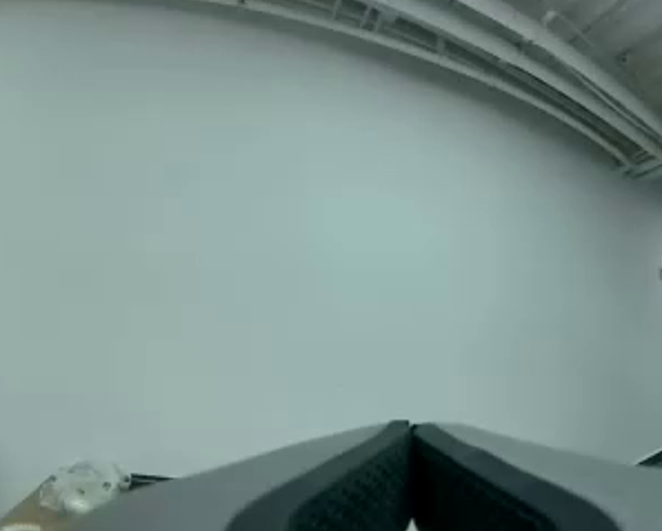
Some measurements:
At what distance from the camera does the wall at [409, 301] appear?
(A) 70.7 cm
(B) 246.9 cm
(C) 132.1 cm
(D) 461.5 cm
(C)
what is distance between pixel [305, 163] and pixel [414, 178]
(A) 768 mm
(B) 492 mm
(B)
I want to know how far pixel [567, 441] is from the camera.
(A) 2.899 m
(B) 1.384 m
(B)
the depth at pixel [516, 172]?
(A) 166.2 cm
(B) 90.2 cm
(A)
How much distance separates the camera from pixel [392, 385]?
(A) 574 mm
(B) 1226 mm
(B)
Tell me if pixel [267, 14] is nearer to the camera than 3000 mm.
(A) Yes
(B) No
(A)
